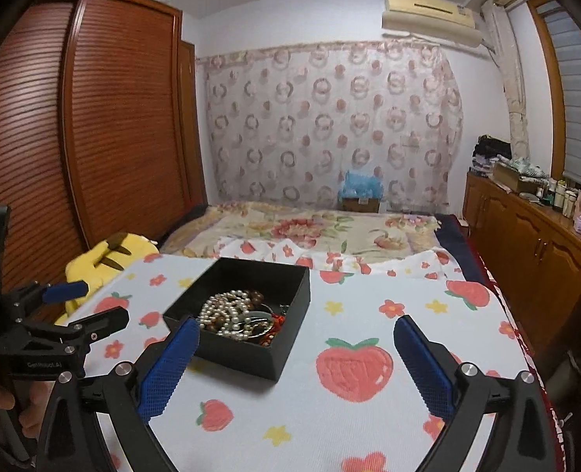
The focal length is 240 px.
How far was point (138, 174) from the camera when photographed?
95.3 centimetres

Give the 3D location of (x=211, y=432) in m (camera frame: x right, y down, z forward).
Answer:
(-0.072, 0.171, 0.151)

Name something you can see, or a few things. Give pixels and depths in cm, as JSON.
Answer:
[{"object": "box", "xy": [235, 353], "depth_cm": 19.8}]

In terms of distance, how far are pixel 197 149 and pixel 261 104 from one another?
754 millimetres

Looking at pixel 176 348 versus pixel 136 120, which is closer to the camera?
pixel 176 348

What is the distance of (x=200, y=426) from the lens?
0.155 metres

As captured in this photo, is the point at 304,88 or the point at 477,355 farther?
the point at 304,88

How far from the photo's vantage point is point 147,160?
0.997 meters

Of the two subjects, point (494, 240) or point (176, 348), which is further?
point (494, 240)

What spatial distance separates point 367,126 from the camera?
5.916 feet

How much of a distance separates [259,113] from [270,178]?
0.626m

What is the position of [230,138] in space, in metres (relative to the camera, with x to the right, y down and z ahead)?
(-0.568, -0.935, 2.112)

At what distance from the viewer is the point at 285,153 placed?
81.24 inches

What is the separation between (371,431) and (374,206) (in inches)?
72.27

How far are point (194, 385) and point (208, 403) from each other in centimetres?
2.8

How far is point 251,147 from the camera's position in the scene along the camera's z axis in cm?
211.1

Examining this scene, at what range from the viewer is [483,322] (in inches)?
8.84

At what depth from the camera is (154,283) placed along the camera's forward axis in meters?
0.371
